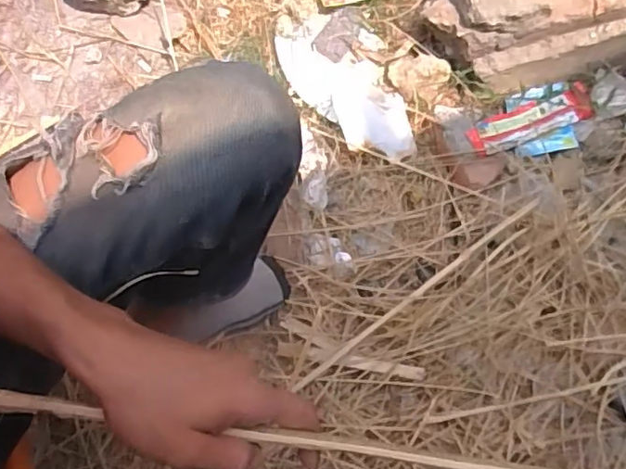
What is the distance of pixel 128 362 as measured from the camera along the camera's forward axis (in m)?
0.35

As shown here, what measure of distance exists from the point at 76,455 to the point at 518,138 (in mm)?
774

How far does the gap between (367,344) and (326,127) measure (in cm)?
34.7

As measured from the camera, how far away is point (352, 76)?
0.99 m

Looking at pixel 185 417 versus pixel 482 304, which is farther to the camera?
pixel 482 304

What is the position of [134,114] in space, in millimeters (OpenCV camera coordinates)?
(-119, -80, 383)

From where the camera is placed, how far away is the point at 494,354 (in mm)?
825

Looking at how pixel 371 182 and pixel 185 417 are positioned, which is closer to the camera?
pixel 185 417

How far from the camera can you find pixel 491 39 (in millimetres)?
873

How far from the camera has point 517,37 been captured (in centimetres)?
87.8

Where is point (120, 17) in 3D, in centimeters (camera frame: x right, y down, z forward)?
(-33.7, -38.0, 99.6)

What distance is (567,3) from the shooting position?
33.86 inches

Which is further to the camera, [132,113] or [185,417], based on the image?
[132,113]

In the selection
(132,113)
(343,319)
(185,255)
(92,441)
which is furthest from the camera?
(343,319)

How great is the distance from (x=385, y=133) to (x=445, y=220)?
0.16 meters

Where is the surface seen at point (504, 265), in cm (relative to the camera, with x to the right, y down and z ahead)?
(26.5, 4.2, 85.6)

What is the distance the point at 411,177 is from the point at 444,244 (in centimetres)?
11.3

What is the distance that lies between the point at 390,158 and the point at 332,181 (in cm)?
9.7

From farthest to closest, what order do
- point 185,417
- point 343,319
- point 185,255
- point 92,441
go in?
1. point 343,319
2. point 92,441
3. point 185,255
4. point 185,417

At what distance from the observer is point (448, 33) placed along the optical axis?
90.5 cm

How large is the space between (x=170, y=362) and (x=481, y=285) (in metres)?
0.60

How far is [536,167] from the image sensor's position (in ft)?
3.06

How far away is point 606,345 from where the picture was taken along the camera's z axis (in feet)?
2.63
